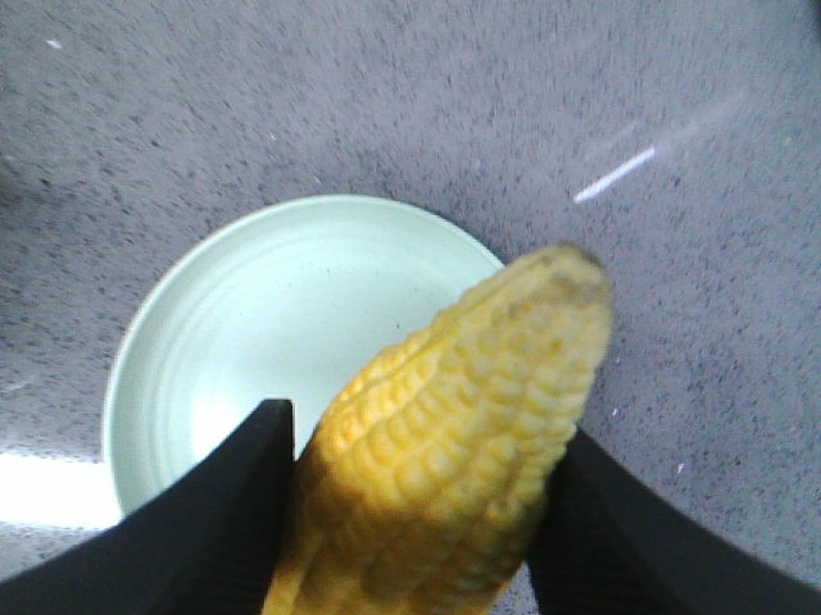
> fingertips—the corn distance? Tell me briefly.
2.7 centimetres from the fingertips.
